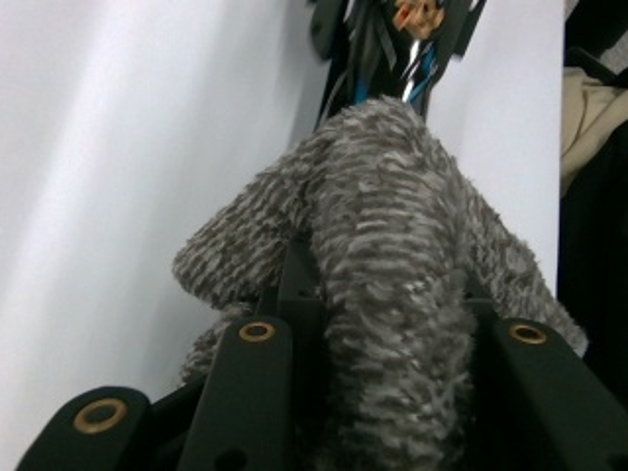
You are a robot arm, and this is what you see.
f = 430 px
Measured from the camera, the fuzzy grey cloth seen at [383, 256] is 7.1 cm away.
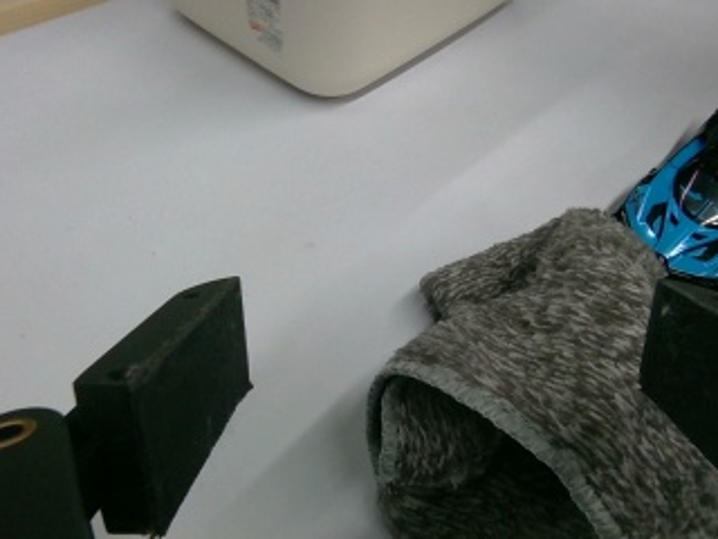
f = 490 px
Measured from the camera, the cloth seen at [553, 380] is 11.9 cm away.
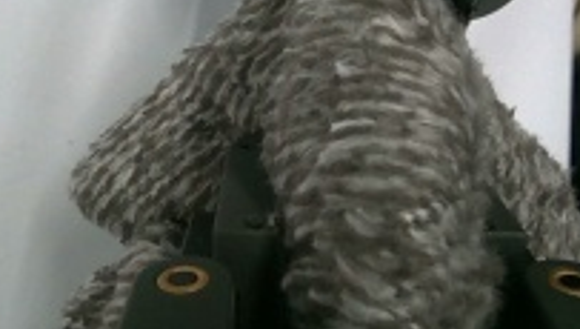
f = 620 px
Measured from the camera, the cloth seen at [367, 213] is 6.9 cm away.
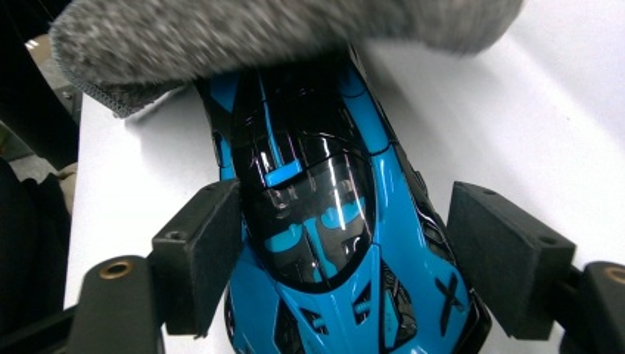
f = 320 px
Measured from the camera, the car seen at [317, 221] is 8.3 cm away.
